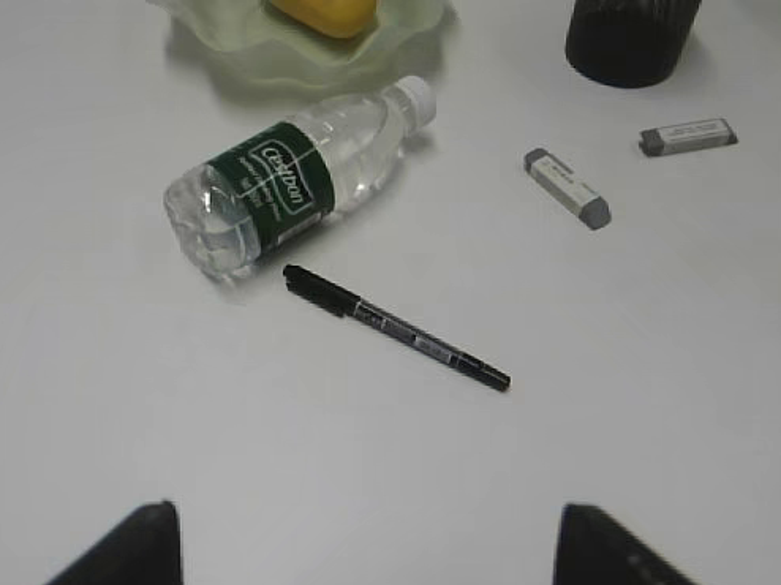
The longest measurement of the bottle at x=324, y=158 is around 0.18 metres.
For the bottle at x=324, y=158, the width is 0.06 metres.
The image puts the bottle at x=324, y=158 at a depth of 0.43 metres.
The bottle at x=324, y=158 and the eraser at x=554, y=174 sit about 0.14 metres from each other.
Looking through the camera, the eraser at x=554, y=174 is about 0.47 metres away.
